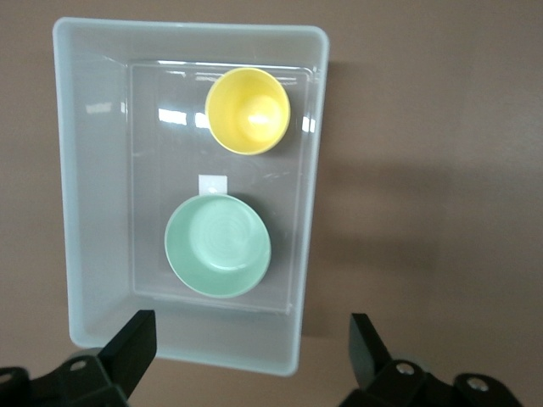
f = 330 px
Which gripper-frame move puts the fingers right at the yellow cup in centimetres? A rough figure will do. 2 centimetres left, 16 centimetres up and 23 centimetres forward from the fingertips.
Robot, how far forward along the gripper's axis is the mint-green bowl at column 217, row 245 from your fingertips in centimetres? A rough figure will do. Around 25 centimetres forward.
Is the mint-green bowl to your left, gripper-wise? yep
